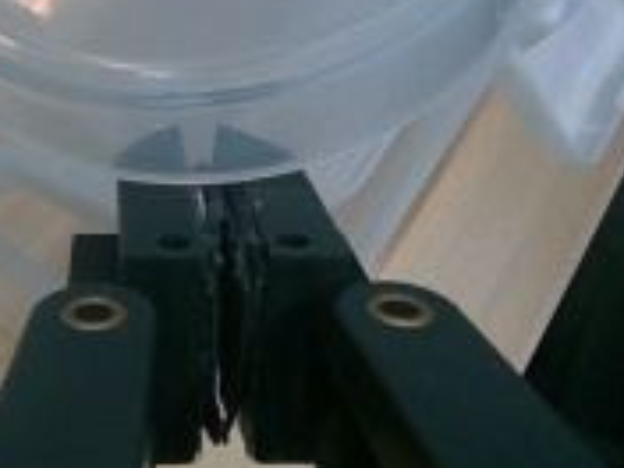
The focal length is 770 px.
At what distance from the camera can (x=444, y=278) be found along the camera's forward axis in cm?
28.3

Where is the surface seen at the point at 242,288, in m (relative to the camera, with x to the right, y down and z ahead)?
(-0.009, 0.007, 0.092)

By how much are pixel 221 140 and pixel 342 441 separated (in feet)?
0.139

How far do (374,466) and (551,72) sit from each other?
18.1 centimetres

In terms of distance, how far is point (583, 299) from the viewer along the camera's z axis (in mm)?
333

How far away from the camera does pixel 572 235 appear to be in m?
0.307

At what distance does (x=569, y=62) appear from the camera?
0.240 meters

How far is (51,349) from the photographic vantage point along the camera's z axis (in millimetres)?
69

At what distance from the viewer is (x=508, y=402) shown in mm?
69

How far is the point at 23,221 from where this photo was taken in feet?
0.764

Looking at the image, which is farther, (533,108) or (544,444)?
(533,108)

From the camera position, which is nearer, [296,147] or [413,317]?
[413,317]

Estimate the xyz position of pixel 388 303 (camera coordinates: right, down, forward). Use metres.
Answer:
(0.007, 0.007, 0.083)

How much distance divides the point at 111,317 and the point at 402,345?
0.093 ft

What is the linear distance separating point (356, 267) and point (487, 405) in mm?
24

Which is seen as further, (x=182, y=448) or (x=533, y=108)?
(x=533, y=108)

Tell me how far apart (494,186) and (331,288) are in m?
0.226

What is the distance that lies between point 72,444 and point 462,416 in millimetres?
31

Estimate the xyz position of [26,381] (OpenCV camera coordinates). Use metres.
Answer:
(-0.025, 0.013, 0.064)

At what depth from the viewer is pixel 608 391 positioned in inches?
11.91

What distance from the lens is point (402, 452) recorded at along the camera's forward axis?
0.217ft

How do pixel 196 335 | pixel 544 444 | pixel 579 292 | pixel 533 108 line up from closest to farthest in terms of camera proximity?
1. pixel 544 444
2. pixel 196 335
3. pixel 533 108
4. pixel 579 292

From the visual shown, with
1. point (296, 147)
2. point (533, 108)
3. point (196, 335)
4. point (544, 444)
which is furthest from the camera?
point (533, 108)
